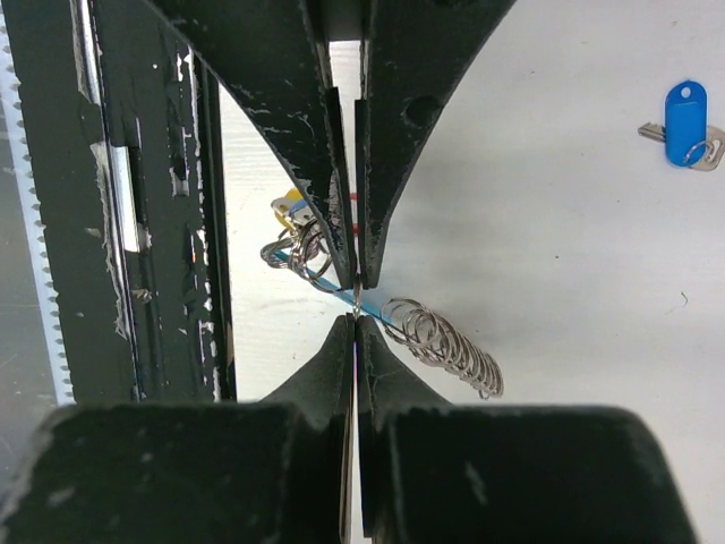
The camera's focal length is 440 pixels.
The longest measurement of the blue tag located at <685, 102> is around 0.049 m.
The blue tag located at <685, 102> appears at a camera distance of 0.257 m.
